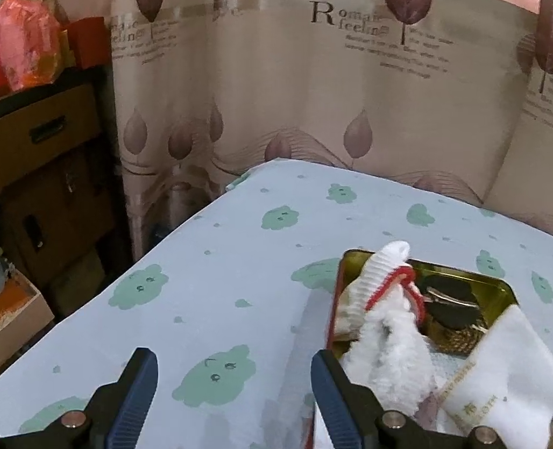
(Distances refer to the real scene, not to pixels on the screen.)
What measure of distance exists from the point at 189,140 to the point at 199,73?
0.159 m

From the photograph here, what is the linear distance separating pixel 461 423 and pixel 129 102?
25.25 inches

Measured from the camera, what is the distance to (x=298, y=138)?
1.995 ft

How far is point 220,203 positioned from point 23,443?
1.335 ft

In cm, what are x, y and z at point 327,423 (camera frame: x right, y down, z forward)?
(1.8, 6.3, 9.1)

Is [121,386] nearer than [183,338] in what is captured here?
Yes

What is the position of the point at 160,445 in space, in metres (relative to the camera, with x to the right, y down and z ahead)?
(-0.070, 0.137, 0.163)

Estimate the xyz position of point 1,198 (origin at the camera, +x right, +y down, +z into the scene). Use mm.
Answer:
(-560, -74, 510)

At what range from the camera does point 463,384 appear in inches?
5.34

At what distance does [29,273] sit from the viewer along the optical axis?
629 millimetres

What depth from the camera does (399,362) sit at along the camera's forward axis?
0.450ft

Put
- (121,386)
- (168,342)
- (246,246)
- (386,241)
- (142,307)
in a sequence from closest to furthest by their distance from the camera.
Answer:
1. (121,386)
2. (168,342)
3. (142,307)
4. (246,246)
5. (386,241)

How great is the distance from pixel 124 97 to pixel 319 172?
1.242 feet

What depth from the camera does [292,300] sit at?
0.956 ft

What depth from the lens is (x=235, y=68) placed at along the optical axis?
0.528 metres

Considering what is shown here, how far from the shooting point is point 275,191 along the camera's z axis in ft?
1.607

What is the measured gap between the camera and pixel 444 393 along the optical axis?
0.142 metres

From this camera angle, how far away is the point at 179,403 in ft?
0.634

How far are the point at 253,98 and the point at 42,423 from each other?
0.565 meters

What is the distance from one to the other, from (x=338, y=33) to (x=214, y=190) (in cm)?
40.6

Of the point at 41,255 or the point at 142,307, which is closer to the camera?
the point at 142,307

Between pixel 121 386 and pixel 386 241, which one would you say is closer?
pixel 121 386

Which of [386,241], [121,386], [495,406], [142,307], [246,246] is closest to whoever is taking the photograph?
[121,386]
